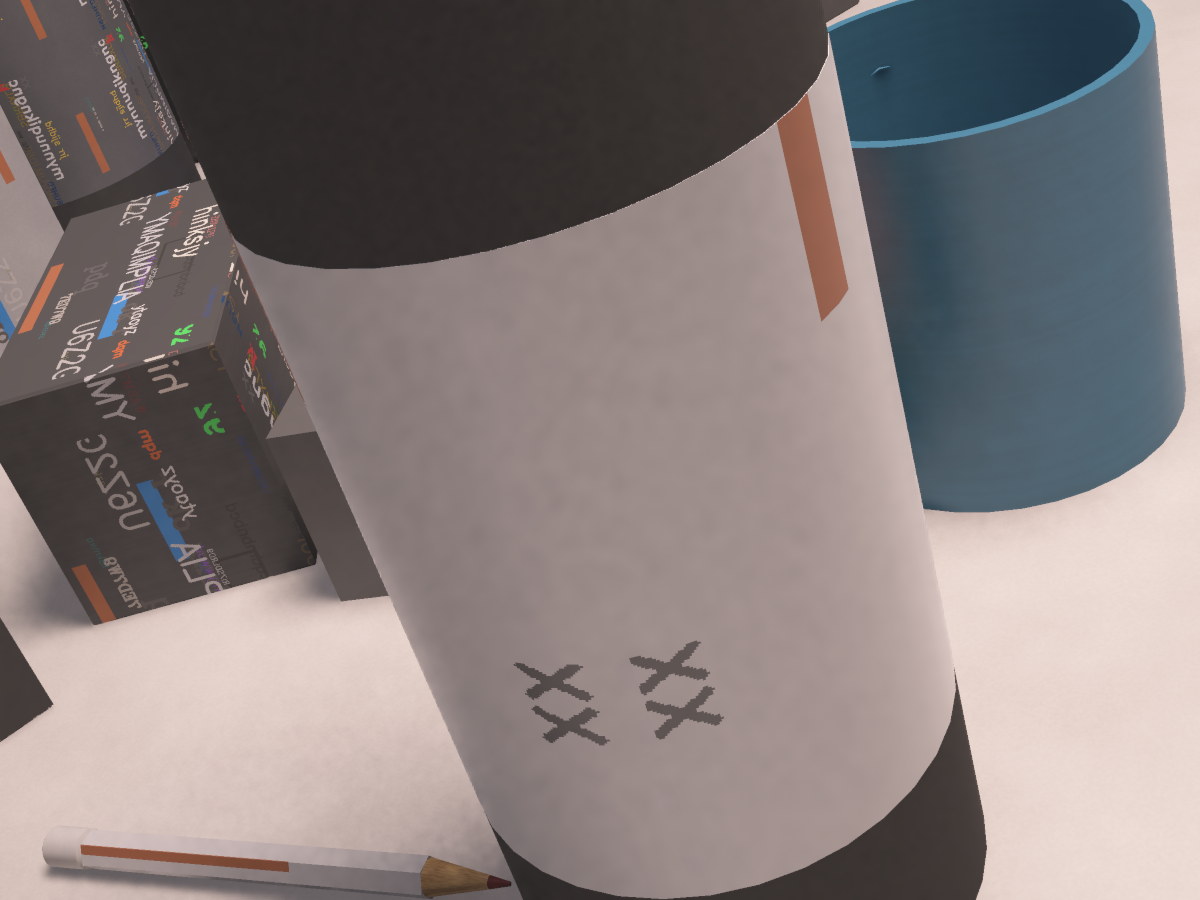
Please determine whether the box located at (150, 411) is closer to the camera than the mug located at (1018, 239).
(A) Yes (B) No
(B)
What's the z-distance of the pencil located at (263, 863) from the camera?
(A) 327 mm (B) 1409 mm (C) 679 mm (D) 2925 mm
(A)
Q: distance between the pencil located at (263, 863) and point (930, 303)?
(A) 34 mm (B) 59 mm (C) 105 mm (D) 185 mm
(D)
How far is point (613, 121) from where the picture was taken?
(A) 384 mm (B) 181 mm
(B)
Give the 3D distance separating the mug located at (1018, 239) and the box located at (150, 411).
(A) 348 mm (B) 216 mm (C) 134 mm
(B)
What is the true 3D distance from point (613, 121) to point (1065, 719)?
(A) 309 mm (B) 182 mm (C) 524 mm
(B)
